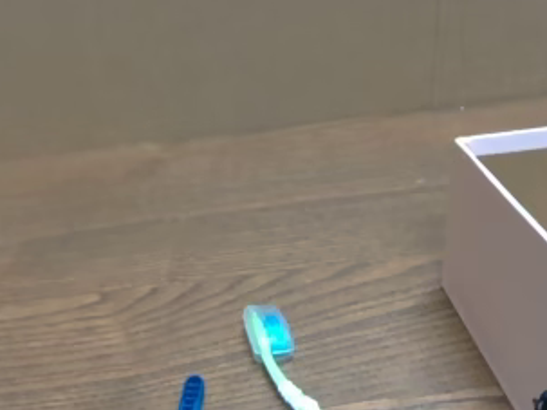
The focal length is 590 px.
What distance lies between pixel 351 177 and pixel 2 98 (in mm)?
345

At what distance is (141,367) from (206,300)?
0.214 ft

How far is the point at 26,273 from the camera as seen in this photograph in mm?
421

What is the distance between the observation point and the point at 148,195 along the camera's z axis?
0.508 meters

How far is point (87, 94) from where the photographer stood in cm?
57.1

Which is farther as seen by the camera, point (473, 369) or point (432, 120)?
point (432, 120)

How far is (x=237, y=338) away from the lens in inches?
13.76

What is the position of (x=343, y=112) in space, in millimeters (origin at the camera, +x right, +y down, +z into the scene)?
(73, -96, 617)

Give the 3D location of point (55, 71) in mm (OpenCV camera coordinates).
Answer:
(-211, -129, 555)

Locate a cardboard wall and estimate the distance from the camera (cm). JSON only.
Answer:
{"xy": [210, 0], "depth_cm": 54.1}

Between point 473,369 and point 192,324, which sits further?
point 192,324

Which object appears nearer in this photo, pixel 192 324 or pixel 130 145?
pixel 192 324

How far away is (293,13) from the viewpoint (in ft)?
1.827

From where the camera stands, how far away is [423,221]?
1.459ft

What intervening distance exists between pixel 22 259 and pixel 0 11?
241mm

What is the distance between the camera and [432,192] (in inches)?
18.81

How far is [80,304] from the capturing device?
386 mm

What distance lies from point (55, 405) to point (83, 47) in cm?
35.4
